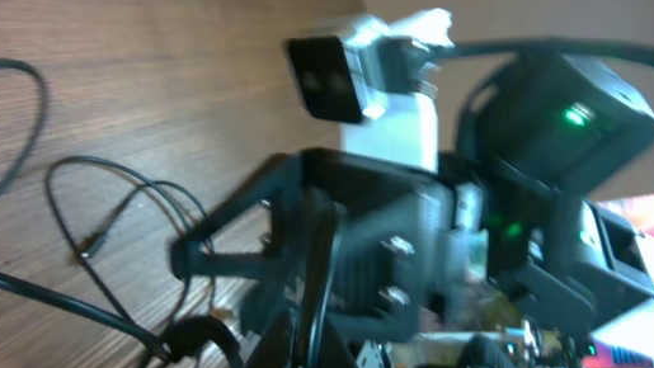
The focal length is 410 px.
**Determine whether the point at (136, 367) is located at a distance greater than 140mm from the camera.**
yes

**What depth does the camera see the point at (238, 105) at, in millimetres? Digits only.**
435

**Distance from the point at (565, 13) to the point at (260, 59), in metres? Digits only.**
0.549

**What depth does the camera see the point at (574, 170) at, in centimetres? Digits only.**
19.4

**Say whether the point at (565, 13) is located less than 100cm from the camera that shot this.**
yes

